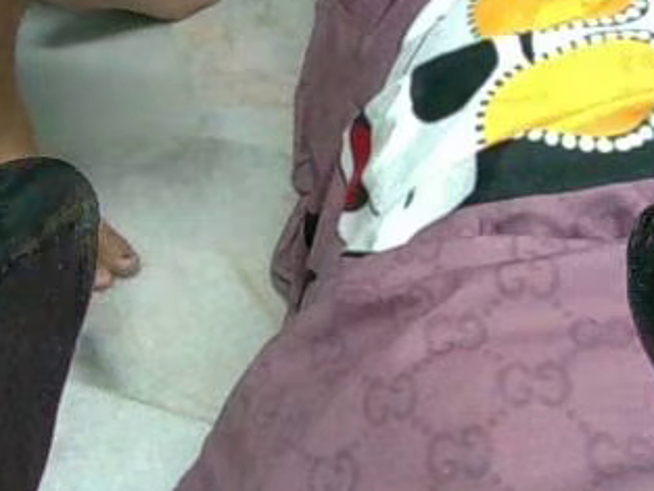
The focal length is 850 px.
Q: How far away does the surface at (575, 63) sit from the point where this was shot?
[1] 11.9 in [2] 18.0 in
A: 1
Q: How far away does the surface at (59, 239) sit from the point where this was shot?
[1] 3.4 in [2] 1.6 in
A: 1
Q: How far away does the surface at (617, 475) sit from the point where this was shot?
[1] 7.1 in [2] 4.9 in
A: 1
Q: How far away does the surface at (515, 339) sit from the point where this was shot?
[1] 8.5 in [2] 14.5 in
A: 1
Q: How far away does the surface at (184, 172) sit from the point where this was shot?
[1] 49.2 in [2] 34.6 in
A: 2
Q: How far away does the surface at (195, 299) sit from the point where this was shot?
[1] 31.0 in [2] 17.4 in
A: 1
